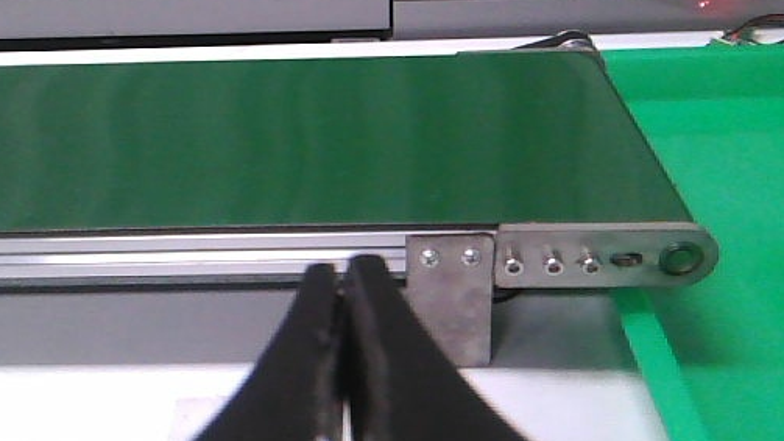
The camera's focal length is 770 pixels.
**Along the approach axis only, how far from the fingertips to the green tray near <736, 351>? Roughly is fine. Reply in plain English.**
About 17cm, forward only.

**Is the green tray near <736, 351> left or right of the gripper, and by how much? Roughly is fine. Reply in plain English.**
Around 16cm right.

**What is the vertical displacement of the green tray near <736, 351> from the gripper axis in the tool frame? Roughly is fine. Reply in plain English.**
A correction of 13cm down.

